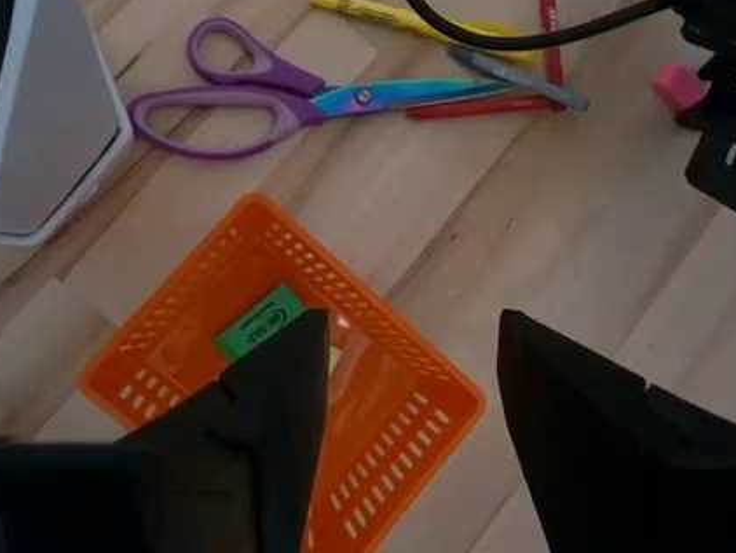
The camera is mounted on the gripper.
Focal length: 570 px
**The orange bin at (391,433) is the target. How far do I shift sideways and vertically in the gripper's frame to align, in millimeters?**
Right by 2mm and down by 144mm.

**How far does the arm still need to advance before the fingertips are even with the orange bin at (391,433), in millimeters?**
About 154mm.

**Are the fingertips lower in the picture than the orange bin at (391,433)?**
No.

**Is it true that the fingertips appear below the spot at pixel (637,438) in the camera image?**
No.

